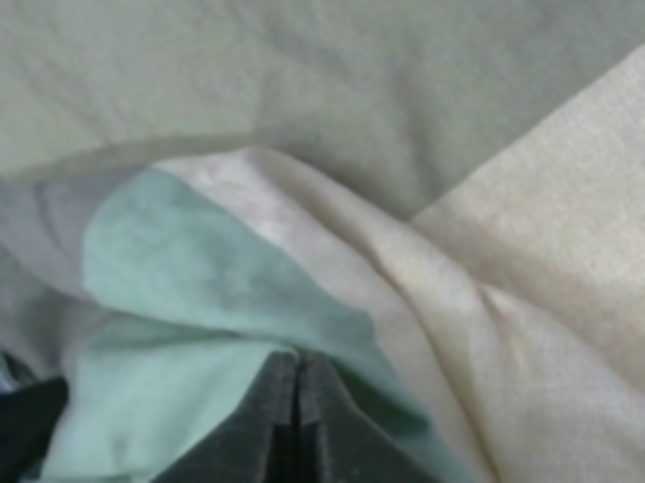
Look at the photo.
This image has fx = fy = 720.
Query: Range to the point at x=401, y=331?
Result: ~0.180 m.
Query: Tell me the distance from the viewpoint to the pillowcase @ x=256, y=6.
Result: ~0.231 m.
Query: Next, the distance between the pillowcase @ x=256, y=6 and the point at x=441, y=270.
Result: ~0.106 m.
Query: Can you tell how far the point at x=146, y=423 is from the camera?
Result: ~0.200 m.
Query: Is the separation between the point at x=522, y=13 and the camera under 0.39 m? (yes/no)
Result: Yes.
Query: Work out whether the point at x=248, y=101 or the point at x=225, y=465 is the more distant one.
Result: The point at x=248, y=101.
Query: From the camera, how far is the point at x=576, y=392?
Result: ~0.177 m.
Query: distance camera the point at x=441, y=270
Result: ~0.187 m.
